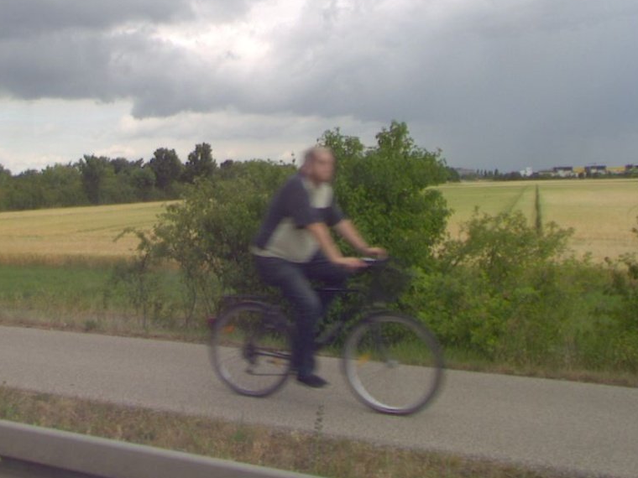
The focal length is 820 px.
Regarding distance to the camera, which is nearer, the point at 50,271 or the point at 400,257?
the point at 400,257

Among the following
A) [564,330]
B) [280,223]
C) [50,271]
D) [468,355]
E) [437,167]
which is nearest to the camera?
[280,223]

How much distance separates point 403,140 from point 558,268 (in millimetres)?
2138

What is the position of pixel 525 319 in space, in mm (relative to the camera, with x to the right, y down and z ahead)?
(2144, 826, 9579)

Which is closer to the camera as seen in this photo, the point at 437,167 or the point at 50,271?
the point at 437,167

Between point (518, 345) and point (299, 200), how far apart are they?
377cm

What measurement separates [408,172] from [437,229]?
80 centimetres

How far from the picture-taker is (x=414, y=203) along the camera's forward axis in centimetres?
999

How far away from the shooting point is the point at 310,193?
632 centimetres

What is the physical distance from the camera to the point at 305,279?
6.34 metres

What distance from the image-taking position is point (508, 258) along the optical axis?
9.67 metres

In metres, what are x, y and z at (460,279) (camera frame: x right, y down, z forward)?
(1.50, 0.42, 9.71)

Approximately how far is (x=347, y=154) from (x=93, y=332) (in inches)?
143

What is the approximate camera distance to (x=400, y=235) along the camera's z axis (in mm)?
9392

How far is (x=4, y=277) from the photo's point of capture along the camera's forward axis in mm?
23777

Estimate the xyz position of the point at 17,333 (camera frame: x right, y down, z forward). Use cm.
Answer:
(-338, 105, 889)

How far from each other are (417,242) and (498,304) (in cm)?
98

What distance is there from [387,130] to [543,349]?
3099 millimetres

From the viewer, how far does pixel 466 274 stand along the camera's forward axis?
391 inches

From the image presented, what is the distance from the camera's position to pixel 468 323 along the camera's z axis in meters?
8.82

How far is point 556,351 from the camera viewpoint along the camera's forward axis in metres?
9.09

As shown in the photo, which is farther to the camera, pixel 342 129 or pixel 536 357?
pixel 342 129

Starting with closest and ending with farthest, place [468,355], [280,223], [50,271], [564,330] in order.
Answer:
[280,223], [468,355], [564,330], [50,271]
